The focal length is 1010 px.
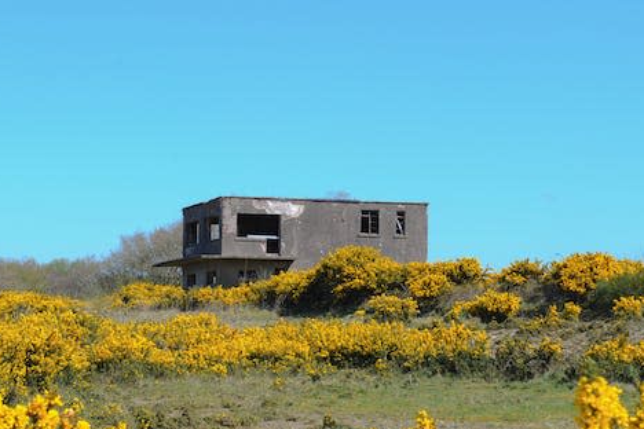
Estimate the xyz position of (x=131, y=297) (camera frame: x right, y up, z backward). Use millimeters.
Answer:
(-6917, -3020, -36138)

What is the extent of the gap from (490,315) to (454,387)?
25.8 ft

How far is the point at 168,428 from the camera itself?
1204cm

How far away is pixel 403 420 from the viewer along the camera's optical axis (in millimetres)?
12968

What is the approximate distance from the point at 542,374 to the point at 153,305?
61.0 feet

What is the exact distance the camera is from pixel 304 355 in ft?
61.8

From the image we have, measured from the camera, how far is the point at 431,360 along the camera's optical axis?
721 inches

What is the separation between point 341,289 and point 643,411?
87.8 feet

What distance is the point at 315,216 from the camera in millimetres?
44220

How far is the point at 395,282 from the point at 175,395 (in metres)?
15.4

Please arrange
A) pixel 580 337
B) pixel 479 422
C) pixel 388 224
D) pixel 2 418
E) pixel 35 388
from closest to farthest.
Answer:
pixel 2 418
pixel 479 422
pixel 35 388
pixel 580 337
pixel 388 224

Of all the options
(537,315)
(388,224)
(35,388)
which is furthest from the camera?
(388,224)

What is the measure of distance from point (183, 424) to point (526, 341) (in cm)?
902

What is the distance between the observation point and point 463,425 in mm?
12452

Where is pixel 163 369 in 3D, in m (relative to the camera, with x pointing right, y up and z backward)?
(-2.83, -2.75, -17.69)

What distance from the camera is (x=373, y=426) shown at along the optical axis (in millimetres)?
12022

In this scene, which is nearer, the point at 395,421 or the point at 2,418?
the point at 2,418

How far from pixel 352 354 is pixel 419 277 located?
1056 centimetres

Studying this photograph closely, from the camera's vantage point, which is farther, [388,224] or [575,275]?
[388,224]

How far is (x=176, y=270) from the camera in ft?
202

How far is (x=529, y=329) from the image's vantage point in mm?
21412

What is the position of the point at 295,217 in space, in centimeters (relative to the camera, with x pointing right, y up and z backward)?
(-118, -16, -4412)
